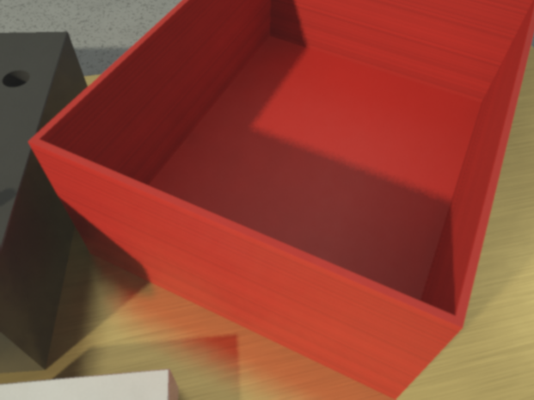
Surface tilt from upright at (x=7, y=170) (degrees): 90
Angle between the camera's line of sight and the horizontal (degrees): 54
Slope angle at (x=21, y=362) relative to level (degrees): 90
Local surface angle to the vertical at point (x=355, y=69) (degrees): 90
